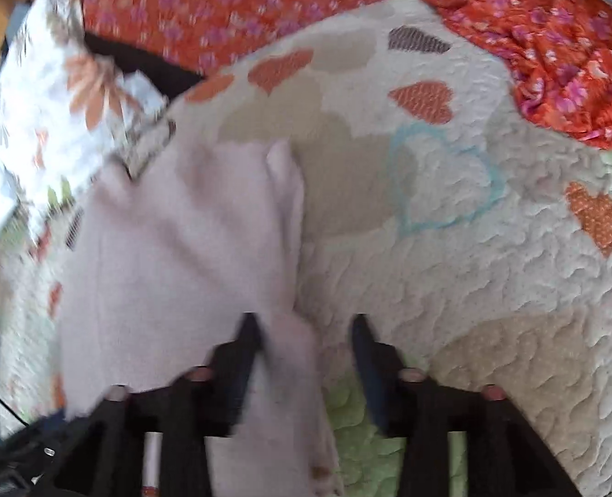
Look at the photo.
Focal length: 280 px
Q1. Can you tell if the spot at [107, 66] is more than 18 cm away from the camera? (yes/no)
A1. Yes.

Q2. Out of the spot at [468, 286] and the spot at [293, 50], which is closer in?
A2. spot at [468, 286]

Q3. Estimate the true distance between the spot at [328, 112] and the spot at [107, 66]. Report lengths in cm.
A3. 38.2

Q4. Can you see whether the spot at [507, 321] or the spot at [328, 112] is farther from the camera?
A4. spot at [328, 112]

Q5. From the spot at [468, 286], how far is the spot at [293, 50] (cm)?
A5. 33.6

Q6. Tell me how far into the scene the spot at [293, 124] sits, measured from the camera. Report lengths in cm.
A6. 23.3

